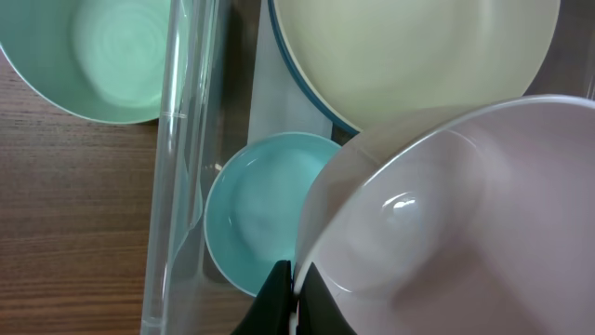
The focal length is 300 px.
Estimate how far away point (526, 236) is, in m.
0.13
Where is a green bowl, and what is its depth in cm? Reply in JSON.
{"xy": [84, 46], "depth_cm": 21.2}
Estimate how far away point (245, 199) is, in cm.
24.6
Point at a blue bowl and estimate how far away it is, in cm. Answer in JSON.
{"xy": [267, 176], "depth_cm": 24.9}
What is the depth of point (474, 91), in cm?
23.3
